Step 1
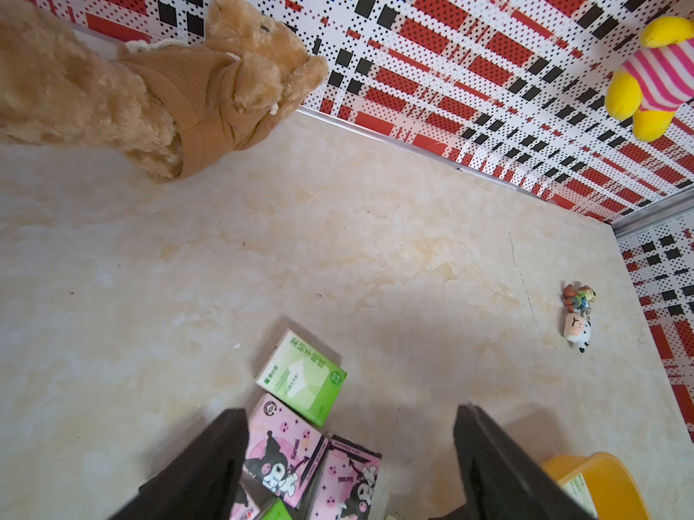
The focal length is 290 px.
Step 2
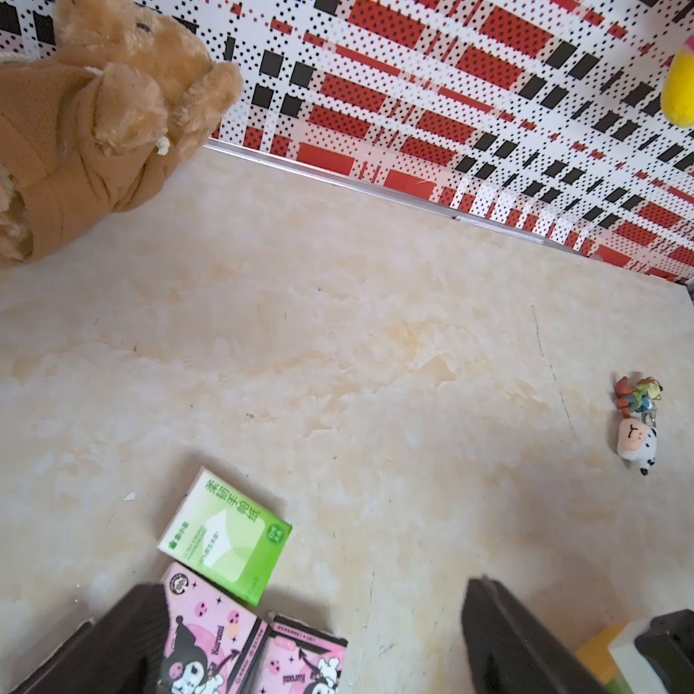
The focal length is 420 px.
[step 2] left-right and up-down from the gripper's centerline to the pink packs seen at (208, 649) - Left: 62 mm, then down: 163 mm.
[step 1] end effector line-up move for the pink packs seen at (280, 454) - Left: 59 mm, then down: 163 mm.
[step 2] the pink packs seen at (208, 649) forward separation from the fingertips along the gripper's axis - 87 mm.
